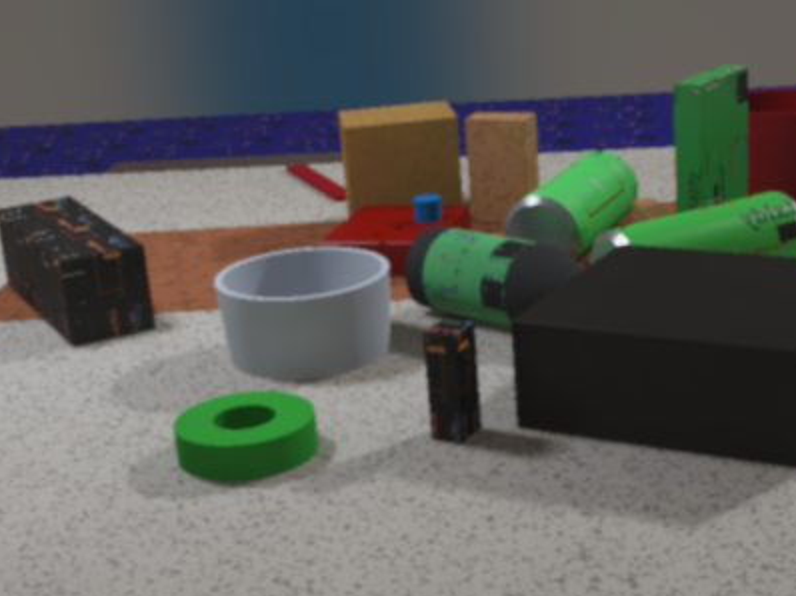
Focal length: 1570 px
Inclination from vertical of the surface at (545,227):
0 degrees
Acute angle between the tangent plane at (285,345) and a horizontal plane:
85 degrees
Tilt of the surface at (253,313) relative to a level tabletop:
86 degrees
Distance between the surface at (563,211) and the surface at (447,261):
109mm
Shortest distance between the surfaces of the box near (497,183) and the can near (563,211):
26mm
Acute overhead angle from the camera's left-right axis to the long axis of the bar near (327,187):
69 degrees
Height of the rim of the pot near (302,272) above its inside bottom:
45mm
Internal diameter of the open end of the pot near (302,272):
94mm
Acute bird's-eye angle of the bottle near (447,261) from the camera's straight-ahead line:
45 degrees
